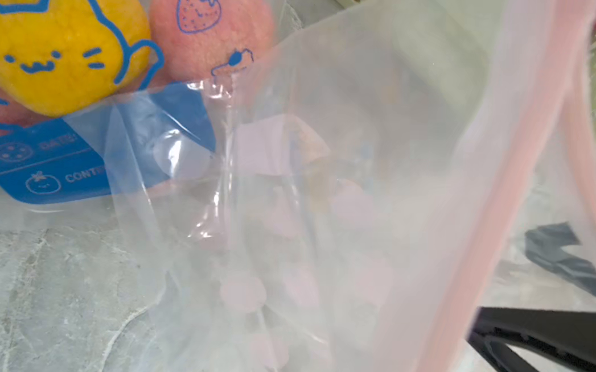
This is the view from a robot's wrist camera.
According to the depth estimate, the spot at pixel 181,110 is 20.6 cm from the camera.
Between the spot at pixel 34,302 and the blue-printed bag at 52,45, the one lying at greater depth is the spot at pixel 34,302.
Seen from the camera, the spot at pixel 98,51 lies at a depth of 17.1 cm.
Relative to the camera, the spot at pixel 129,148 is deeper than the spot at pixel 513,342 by 9.1 cm.
